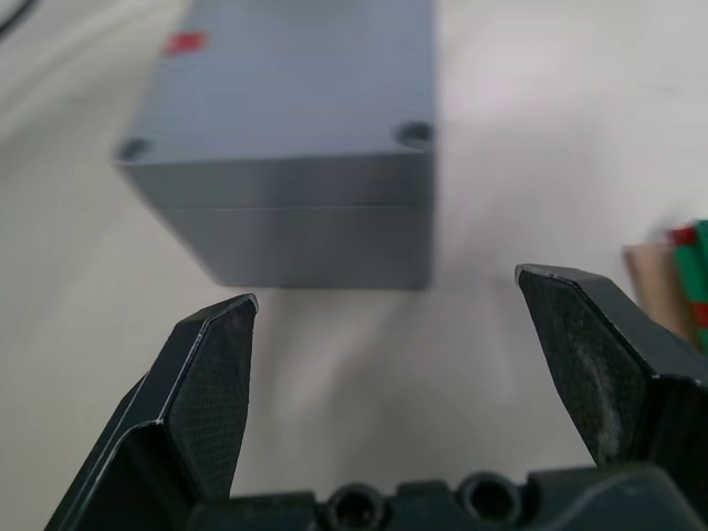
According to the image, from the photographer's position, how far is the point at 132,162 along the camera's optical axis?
91 mm

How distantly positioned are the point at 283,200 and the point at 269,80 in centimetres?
2.9

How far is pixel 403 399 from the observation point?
114 mm

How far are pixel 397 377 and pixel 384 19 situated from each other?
0.09 m

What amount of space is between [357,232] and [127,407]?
0.06 m

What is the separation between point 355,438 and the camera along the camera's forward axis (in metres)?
0.11

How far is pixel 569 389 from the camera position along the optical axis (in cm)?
8.2

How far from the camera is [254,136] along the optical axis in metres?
0.09

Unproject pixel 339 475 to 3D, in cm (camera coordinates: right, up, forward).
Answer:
(-0.4, -5.1, 10.4)

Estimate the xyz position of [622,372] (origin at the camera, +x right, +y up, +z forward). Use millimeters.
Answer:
(40, -16, 64)

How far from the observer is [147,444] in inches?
2.37

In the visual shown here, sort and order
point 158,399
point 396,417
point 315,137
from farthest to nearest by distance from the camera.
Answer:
point 396,417
point 315,137
point 158,399

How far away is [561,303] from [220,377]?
0.07m

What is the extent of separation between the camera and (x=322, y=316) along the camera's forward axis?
0.13 meters

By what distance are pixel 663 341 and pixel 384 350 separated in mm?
71

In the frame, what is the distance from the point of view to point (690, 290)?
11.5 centimetres

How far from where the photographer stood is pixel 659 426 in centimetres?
6.0

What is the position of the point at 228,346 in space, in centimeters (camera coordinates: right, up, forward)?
(-2.6, -1.7, 8.8)

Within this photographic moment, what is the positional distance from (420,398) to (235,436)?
5.1 cm

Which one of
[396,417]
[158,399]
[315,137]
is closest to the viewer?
[158,399]

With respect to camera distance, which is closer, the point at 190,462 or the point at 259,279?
the point at 190,462

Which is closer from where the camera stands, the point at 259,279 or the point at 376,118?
the point at 376,118
